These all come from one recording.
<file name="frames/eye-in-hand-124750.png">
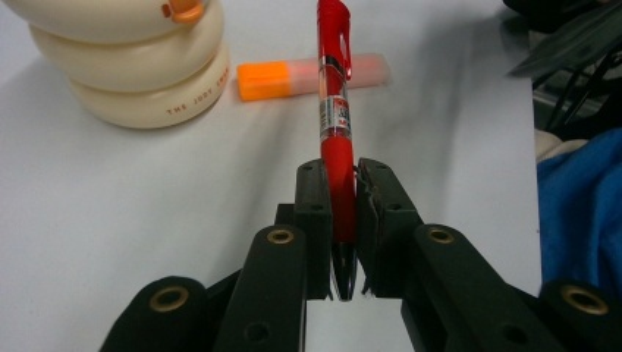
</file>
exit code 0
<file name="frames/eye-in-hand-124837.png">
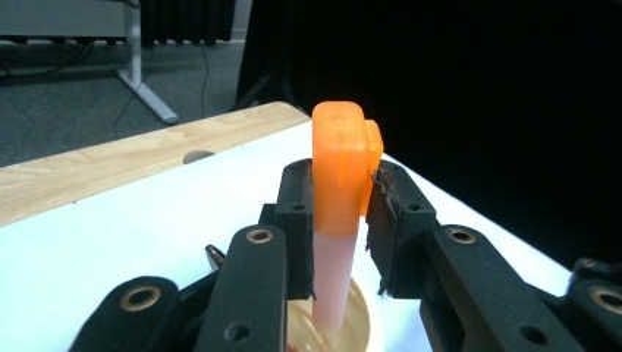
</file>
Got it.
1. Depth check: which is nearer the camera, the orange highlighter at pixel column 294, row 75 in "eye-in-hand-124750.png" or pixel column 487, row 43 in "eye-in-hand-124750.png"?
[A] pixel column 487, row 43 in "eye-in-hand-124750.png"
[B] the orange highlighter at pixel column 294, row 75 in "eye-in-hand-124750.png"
B
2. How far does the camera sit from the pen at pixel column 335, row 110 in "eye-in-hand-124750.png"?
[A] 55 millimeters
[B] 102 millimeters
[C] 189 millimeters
B
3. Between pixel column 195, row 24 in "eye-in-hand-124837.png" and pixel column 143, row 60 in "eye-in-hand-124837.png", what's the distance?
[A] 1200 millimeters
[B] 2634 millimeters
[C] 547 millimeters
C
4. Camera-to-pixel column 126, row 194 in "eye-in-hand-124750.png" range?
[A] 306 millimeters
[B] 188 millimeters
B
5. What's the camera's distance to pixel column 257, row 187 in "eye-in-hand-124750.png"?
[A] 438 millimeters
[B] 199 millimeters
B
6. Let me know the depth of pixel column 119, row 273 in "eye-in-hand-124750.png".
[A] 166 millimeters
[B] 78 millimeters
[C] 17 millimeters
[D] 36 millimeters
A
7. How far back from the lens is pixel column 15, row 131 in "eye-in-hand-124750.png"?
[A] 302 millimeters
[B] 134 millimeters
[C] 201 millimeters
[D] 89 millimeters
C
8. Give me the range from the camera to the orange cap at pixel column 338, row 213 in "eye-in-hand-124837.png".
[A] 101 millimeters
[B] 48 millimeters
A
